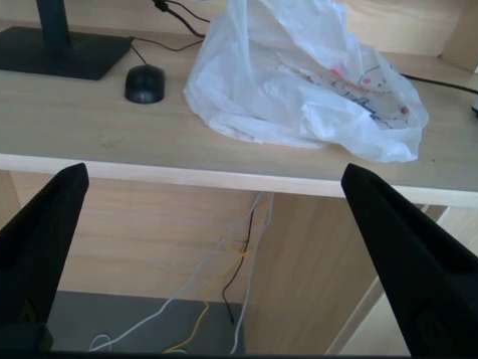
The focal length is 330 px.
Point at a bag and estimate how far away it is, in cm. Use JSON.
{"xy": [290, 85], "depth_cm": 30.3}
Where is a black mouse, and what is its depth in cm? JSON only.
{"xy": [146, 75], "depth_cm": 41.7}
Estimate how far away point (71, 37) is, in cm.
56.6
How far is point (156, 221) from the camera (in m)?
0.96
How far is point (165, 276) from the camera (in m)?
1.11
